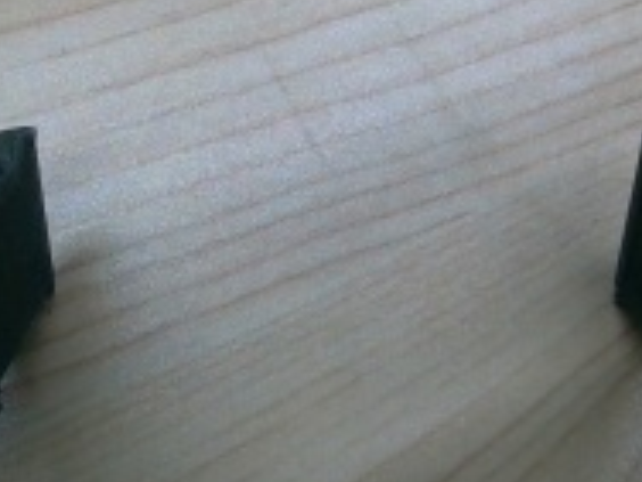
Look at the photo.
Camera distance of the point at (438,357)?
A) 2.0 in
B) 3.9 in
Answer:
B
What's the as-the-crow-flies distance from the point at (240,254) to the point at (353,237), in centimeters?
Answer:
1.6 cm.
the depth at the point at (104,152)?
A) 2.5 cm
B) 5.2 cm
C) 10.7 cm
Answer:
C
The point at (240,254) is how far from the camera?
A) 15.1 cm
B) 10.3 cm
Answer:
B
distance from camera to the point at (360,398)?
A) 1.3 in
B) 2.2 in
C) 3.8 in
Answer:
C
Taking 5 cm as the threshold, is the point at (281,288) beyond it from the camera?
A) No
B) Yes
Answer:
B
